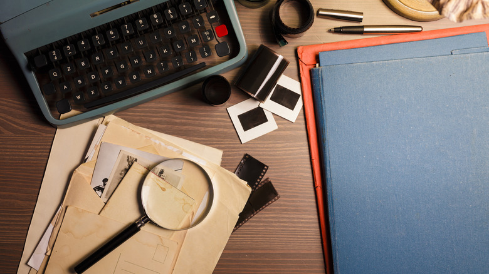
Operator: The film canister seen at (216, 90) from the magnifying glass lens seen at (176, 194), distance? [inches] Just the number.
Robot: 5.5
Operator: The magnifying glass lens seen at (176, 194) — depth? [inches] Just the number.
Robot: 18.0
Operator: Checking: how far is the fountain pen from my camera right now? [inches] Just the number.
Robot: 18.6
Operator: Which has the larger distance to the camera, the surface at (471, 7) or the surface at (246, 181)?
Robot: surface at (246, 181)
Operator: How far does the film canister lie from the point of view of this shot? [inches] Just the number.
Robot: 19.0
Operator: What's the straight distance from the surface at (204, 194) over to the fountain pen seen at (377, 29)? [inches] Just the number.
Robot: 11.7
